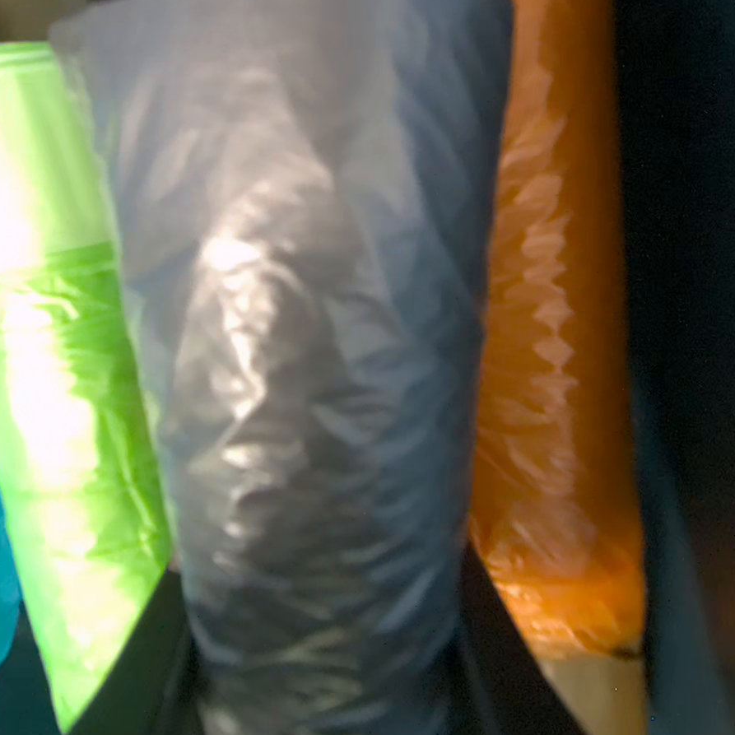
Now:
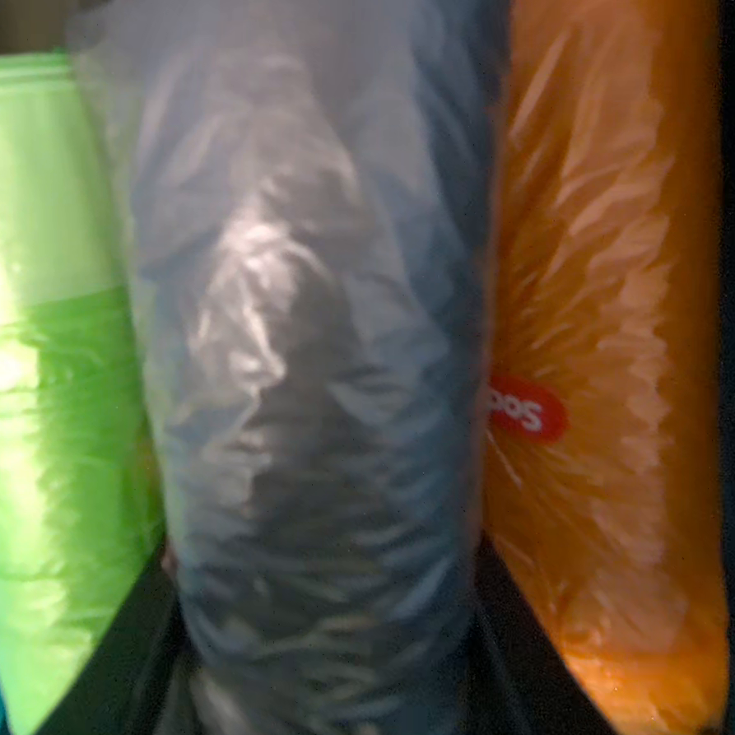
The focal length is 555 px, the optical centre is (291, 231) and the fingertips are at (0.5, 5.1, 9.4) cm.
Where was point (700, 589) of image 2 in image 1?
[608, 520]
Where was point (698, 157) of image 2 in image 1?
[590, 123]
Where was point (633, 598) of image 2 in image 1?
[547, 528]
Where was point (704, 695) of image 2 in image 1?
[617, 618]
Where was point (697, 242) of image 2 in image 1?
[592, 199]
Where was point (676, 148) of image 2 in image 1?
[566, 113]
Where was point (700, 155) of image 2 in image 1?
[593, 121]
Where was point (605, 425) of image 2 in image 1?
[514, 369]
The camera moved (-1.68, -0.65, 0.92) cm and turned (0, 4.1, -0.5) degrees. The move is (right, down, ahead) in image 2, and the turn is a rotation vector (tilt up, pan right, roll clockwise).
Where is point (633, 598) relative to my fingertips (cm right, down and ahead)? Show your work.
Same point in image 1: (547, 528)
Lens distortion: small
Without the rotation = (547, 528) rotated by (0, -4.1, 0.5) degrees = (498, 521)
Parallax in x = 498 − 633 = -135 px
Pixels from centre = 498 − 291 = 207 px
Depth = (focal length × move right − pixels from centre × move ahead) ÷ parallax = (555 × (-1.68) − 207 × 0.92) ÷ (-135) = (-932.4 − 190.44) ÷ (-135) = -1122.84 ÷ (-135) = 8.3 cm
Right of the camera ≈ 5.1 cm
Down from the camera ≈ 5.1 cm
Offset = (right, down, depth) − fingertips = (5.1, 5.1, 8.3) − (0.5, 5.1, 9.4) = (4.6, 0.0, -1.1) cm
Between the fingers? maybe
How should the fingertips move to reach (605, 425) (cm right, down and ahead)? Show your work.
Same point in image 1: (514, 369)
Lens distortion: small
Without the rotation = (514, 369) rotated by (0, -4.1, 0.5) degrees = (468, 367)
Parallax in x = 468 − 605 = -137 px
Pixels from centre = 468 − 291 = 177 px
Depth = (focal length × move right − pixels from centre × move ahead) ÷ parallax = (555 × (-1.68) − 177 × 0.92) ÷ (-137) = (-932.4 − 162.84) ÷ (-137) = -1095.24 ÷ (-137) = 8.0 cm
Right of the camera ≈ 4.5 cm
Down from the camera ≈ 2.6 cm
Offset = (right, down, depth) − fingertips = (4.5, 2.6, 8.0) − (0.5, 5.1, 9.4) = (4.0, -2.5, -1.4) cm
Between the fingers? no
